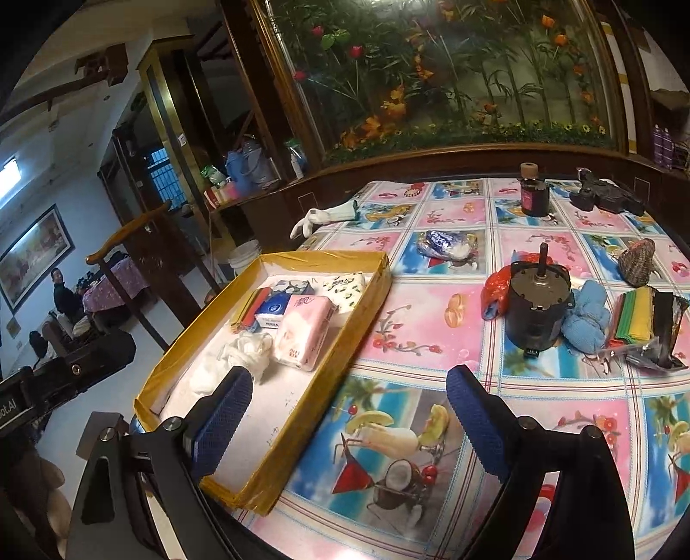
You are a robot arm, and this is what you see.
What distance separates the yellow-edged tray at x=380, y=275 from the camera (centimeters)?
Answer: That's 31.0 centimeters.
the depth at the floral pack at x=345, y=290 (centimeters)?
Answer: Estimated at 31.5 centimeters.
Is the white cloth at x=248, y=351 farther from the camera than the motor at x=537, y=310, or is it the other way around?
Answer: The white cloth is further away.
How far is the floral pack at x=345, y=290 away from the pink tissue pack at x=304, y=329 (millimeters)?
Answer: Estimated: 78 millimeters.
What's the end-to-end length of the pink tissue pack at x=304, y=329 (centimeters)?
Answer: Roughly 7.6 centimeters at its longest.
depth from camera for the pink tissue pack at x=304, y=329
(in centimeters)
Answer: Roughly 26.1 centimeters.
